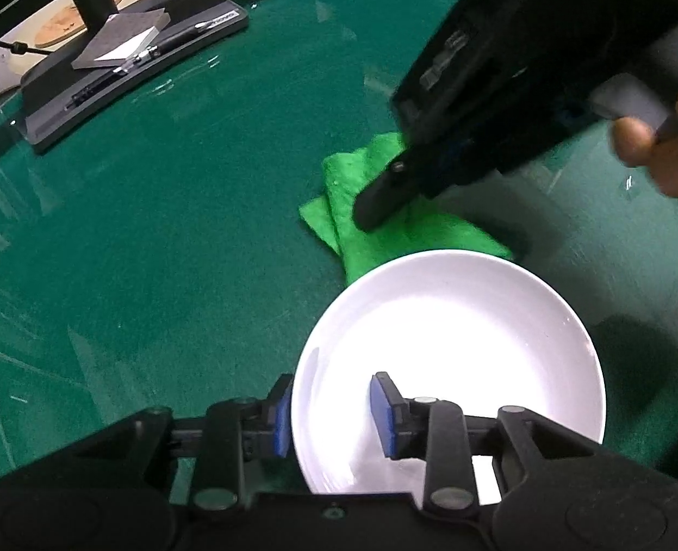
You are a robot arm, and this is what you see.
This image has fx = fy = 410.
Find the real distance, not the image one, between the surface at (567, 394) and the surface at (237, 469). (in cm) Round it. 13 centimeters.
In this picture, how far from the camera is the surface at (257, 188), in cm? Round it. 23 centimeters.
In this picture, how far from the camera is the surface at (182, 206), in cm? Round it. 22 centimeters.
How far does the surface at (290, 245) sit from the surface at (544, 311), in cm? Round it. 13 centimeters.
Looking at this photo, what's the depth of the surface at (567, 394), in cm? Round it. 13 centimeters.
